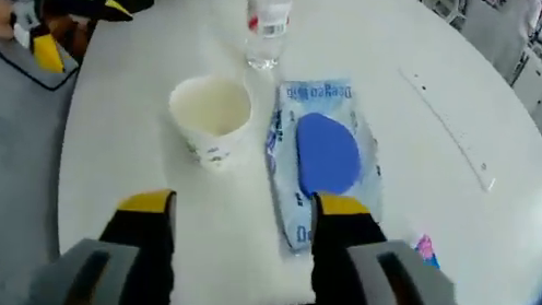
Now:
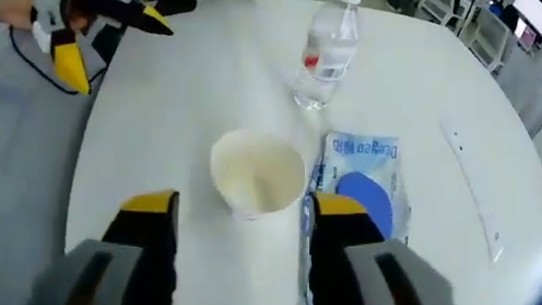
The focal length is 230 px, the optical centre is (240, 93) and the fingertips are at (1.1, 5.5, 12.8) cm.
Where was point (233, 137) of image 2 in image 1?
[187, 82]
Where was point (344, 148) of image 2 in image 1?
[299, 94]
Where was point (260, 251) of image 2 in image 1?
[232, 191]
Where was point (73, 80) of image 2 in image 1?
[51, 63]
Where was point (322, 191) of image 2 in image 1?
[283, 135]
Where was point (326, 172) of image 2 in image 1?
[283, 116]
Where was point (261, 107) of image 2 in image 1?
[219, 73]
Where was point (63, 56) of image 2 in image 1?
[41, 45]
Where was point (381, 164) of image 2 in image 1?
[338, 105]
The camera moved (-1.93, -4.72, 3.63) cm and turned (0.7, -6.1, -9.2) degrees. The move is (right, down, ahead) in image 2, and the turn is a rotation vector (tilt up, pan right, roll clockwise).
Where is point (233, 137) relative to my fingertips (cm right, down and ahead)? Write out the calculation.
Same point in image 1: (187, 82)
Lens distortion: small
With the camera's turn undone = (187, 82) rotated by (-0.7, 6.1, 9.2) degrees = (214, 79)
Parallax in y = 79 - 137 = -58 px
Pixels from centre = 79 - 93 = -14 px
Depth = (focal length * move down - pixels from centre * move ahead) / parallax = (230 * (-4.72) - (-14) * 3.63) / (-58) = (-1085.6 - (-50.82)) / (-58) = -1034.78 / (-58) = 17.8 cm
Right of the camera = (x - centre x) * depth / focal length = (233 - 240) * 17.8 / 230 = -0.5 cm
Down from the camera = (y - centre y) * depth / focal length = (137 - 93) * 17.8 / 230 = 3.4 cm
From the fingertips = (right, down, depth) - fingertips = (-0.5, 3.4, 17.8) - (1.1, 5.5, 12.8) = (-1.6, -2.1, 5.0) cm
Between the fingers? no
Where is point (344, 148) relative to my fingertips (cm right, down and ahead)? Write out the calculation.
Same point in image 1: (299, 94)
Lens distortion: too large to triangulate
Depth ≈ 25.1 cm
Right of the camera ≈ 12.6 cm
Down from the camera ≈ 6.6 cm
From the fingertips = (right, down, depth) - fingertips = (12.6, 6.6, 25.1) - (1.1, 5.5, 12.8) = (11.5, 1.1, 12.3) cm
Between the fingers? no
